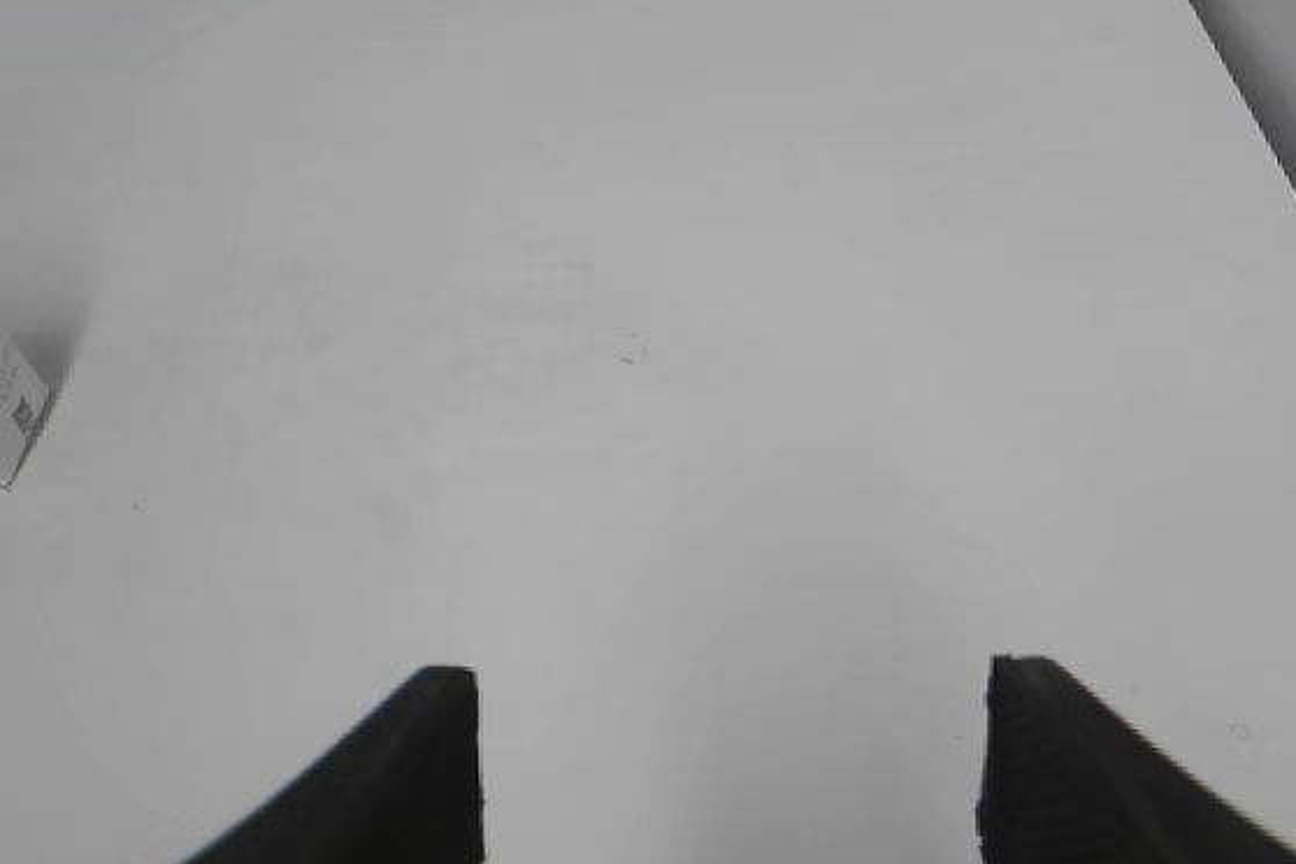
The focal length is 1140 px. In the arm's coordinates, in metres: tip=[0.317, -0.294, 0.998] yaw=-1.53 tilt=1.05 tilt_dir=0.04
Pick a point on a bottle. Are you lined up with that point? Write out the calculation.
Bottle: at (19, 409)
Where the gripper would land, going straight down: below the image
Offset right in the image ≈ -0.268 m
Offset up in the image ≈ 0.243 m
Image right, in the arm's axes = (cos(yaw), sin(yaw)) = (cos(-1.53), sin(-1.53)) = (0.041, -0.999)
Image up, in the arm's axes = (-sin(yaw), cos(yaw)) = (0.999, 0.041)
Move = offset right · image right + offset up · image up = -0.268 · (0.041, -0.999) + 0.243 · (0.999, 0.041) = (0.232, 0.278) m
Goal = tip + move = (0.317, -0.294) + (0.232, 0.278) = (0.549, -0.016) m
Length of the move = √(0.232² + 0.278²) = 0.362 m
Lined up (within 0.02 m)? 0.362 ≥ 0.02, so no
